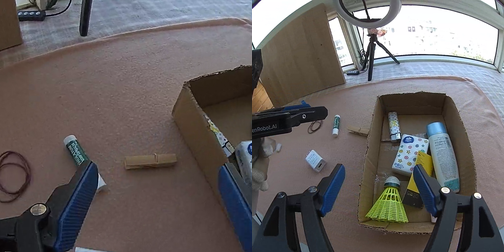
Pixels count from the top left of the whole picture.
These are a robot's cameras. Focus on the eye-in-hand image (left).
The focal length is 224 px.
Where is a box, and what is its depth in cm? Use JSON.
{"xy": [193, 123], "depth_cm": 25.0}
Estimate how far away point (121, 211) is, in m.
0.217
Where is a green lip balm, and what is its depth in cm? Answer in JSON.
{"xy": [75, 150], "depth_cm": 23.2}
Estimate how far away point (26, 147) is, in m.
0.232
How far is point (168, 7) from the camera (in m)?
0.494
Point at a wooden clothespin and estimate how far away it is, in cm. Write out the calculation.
Position in the image: (151, 161)
Edges: (123, 163), (176, 159)
Span in pixels = sqrt((176 - 123)^2 + (163 - 159)^2) = 53 px
True span: about 6.1 cm
Distance from the camera = focal length * true span / span in pixels = 224 * 6.1 / 53 = 25.8 cm
